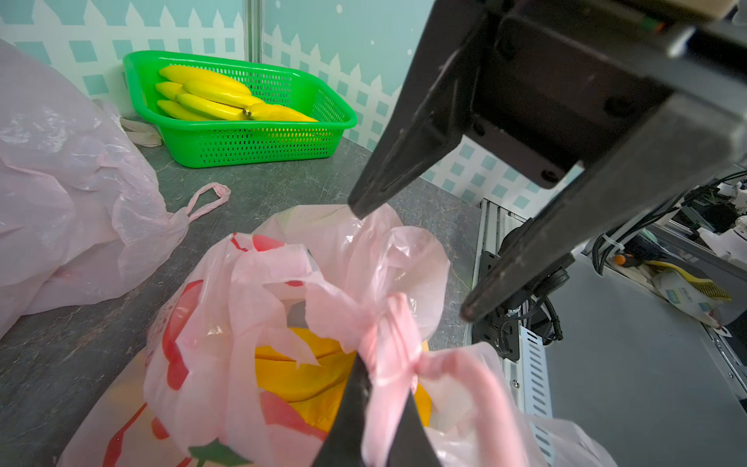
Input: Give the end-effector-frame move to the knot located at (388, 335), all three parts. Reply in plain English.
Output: 0.004 metres to the right, 0.015 metres up and 0.003 metres forward to get there.
